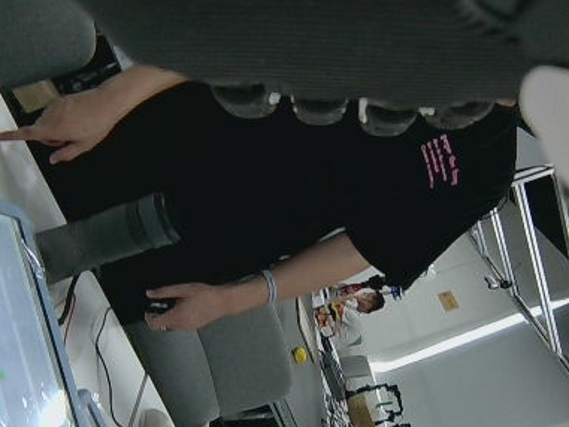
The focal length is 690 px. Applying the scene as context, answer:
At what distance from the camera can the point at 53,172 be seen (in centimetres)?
119.9

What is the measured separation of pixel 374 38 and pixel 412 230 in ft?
3.619

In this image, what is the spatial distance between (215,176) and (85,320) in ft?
1.030

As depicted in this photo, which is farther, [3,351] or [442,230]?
[442,230]

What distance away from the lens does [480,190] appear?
115.0 centimetres

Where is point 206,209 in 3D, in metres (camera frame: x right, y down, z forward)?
(-0.131, -0.006, 1.187)

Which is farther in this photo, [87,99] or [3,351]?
[87,99]

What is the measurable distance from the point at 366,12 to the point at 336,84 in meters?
0.016

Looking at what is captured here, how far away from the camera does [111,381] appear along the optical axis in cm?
107.2

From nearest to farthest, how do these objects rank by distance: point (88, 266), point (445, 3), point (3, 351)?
point (445, 3)
point (3, 351)
point (88, 266)

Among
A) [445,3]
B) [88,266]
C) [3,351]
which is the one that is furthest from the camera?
[88,266]

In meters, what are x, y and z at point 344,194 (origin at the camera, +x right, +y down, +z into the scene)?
(0.101, -0.031, 1.170)

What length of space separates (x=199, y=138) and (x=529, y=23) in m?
1.114

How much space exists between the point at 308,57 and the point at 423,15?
0.017 metres

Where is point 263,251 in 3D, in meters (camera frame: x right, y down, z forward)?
(-0.036, 0.067, 1.209)

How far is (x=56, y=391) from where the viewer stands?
706mm

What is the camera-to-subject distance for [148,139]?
118.1 centimetres

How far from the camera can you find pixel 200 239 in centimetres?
120.1

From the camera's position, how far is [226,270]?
1224 mm

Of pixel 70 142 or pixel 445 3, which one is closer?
pixel 445 3

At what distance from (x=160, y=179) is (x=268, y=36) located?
1.116 metres

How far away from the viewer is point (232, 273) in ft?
4.022

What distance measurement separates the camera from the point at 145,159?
1183 millimetres
